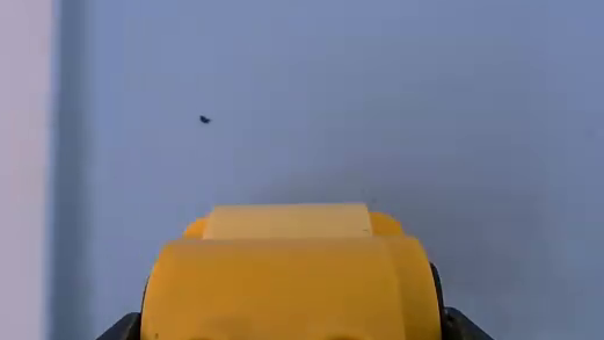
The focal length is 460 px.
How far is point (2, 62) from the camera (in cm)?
15.7
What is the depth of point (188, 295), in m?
0.07
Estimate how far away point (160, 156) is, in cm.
14.6
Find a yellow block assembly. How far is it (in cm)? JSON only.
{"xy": [292, 322], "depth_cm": 6.8}
